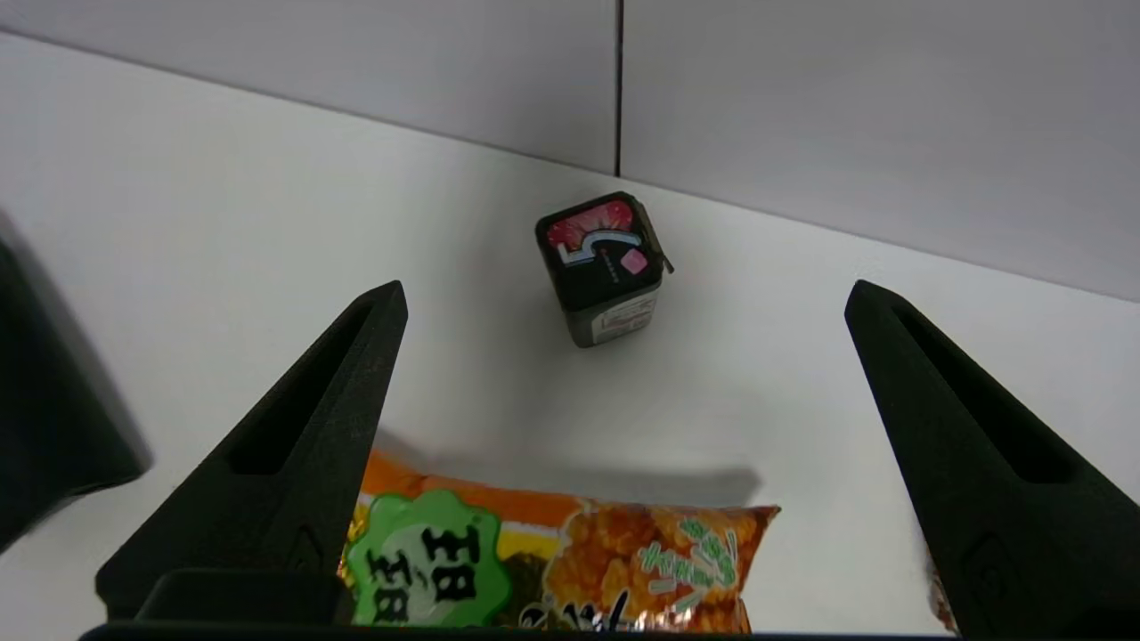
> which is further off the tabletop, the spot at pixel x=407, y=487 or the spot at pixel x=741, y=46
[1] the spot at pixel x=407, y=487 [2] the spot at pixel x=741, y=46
[2] the spot at pixel x=741, y=46
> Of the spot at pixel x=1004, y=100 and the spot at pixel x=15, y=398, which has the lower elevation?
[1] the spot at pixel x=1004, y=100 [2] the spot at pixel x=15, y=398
[2] the spot at pixel x=15, y=398
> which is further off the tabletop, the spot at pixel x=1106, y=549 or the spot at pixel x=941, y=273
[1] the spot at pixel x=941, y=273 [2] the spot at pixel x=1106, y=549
[2] the spot at pixel x=1106, y=549
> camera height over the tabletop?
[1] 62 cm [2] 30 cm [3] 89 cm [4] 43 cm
[2] 30 cm
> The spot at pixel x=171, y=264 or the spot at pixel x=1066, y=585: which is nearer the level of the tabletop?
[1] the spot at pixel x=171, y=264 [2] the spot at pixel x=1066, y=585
[1] the spot at pixel x=171, y=264
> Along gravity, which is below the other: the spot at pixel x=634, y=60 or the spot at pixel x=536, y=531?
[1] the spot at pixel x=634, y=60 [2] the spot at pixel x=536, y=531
[2] the spot at pixel x=536, y=531
